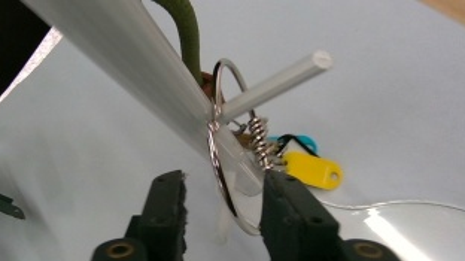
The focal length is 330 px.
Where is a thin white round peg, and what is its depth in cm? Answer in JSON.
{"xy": [276, 76], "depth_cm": 10.9}
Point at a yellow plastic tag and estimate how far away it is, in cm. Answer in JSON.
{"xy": [315, 170], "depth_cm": 24.0}
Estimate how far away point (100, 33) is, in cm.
7.5
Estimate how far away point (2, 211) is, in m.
0.30
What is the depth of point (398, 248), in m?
0.21
